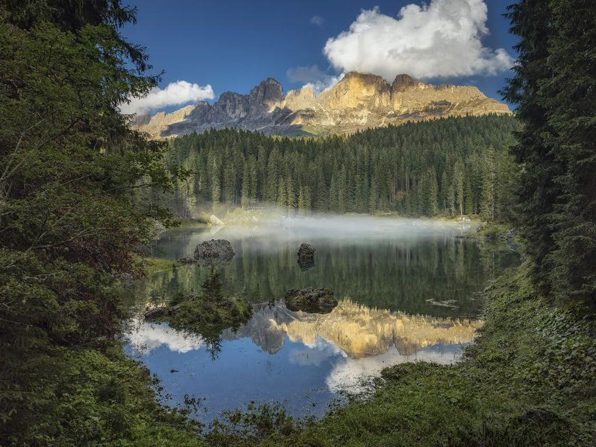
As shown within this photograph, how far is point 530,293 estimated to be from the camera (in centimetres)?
1712

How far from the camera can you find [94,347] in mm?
10955

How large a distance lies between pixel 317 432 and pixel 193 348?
953cm

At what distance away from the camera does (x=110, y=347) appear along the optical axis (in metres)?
13.9

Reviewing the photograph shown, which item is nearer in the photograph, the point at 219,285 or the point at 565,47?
the point at 565,47

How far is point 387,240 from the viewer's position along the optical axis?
62.0 m

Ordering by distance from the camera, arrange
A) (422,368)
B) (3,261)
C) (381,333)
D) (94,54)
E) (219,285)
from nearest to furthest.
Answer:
(3,261)
(94,54)
(422,368)
(381,333)
(219,285)

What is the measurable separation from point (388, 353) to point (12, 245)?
46.3ft

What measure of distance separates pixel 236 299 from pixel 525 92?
67.2ft

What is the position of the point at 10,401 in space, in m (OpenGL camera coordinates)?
(-4.33, -2.68, -5.06)

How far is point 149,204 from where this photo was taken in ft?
24.3

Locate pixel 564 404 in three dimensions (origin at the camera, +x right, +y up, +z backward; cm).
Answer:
(634, -431, -802)

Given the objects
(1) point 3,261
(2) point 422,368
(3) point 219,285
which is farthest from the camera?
(3) point 219,285

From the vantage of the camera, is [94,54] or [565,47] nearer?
[94,54]

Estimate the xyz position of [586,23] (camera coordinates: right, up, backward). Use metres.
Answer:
(9.16, 6.32, -10.70)

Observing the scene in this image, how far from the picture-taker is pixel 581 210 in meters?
10.4

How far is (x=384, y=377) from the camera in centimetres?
1281

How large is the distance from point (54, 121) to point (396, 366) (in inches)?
530

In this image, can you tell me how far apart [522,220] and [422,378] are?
30.5ft

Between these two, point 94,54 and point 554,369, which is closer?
point 94,54

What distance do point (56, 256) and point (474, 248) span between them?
50191 millimetres

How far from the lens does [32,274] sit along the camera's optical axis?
5973 millimetres

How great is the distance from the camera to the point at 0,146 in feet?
20.0
